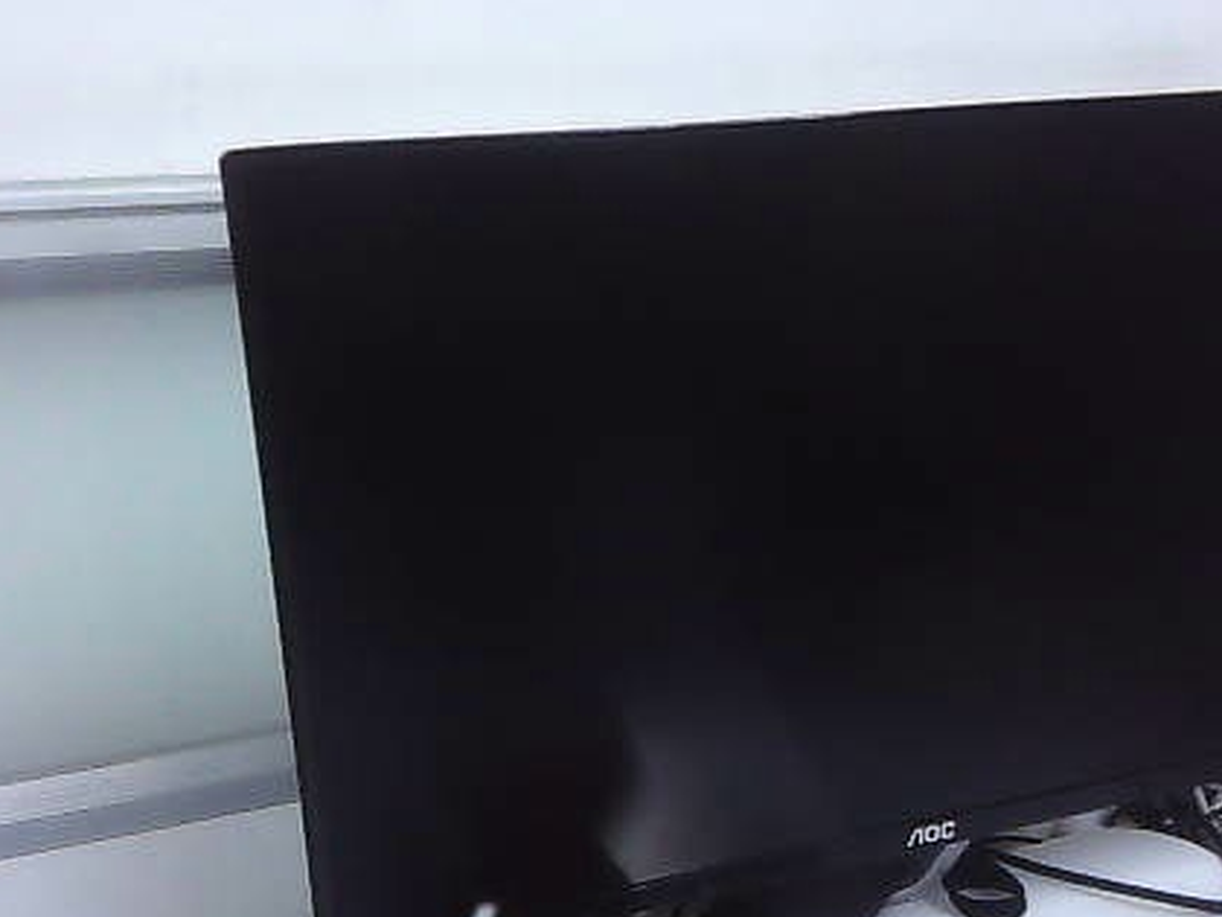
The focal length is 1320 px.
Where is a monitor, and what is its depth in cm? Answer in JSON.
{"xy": [772, 496], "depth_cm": 52.2}
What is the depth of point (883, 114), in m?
0.504
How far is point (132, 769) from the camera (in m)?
0.665
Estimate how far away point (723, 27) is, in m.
0.681
